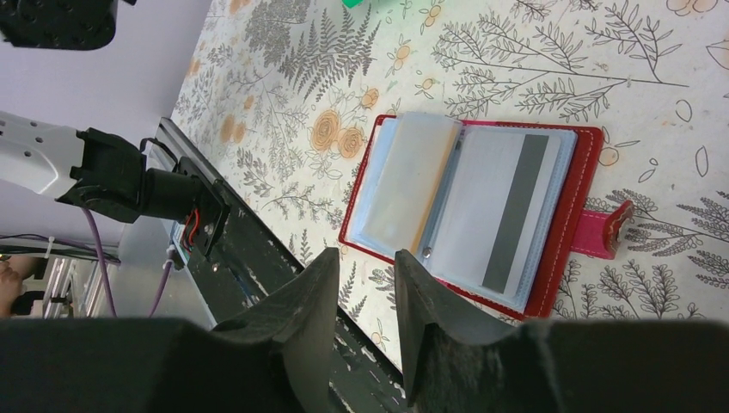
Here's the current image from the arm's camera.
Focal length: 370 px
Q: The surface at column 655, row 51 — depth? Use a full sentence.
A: The distance from the camera to the surface at column 655, row 51 is 6.9 in.
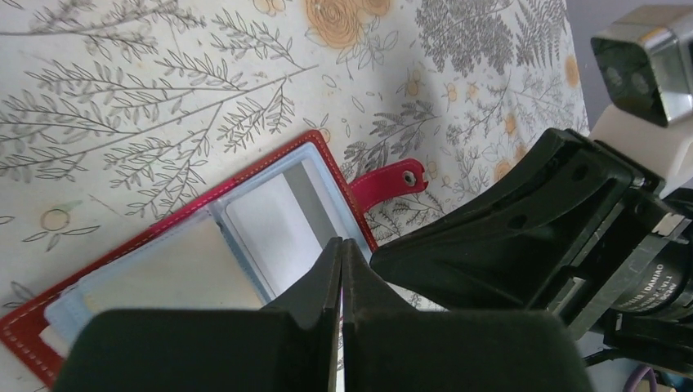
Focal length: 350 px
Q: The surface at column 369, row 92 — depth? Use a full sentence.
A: The distance from the camera to the surface at column 369, row 92 is 9.2 in.
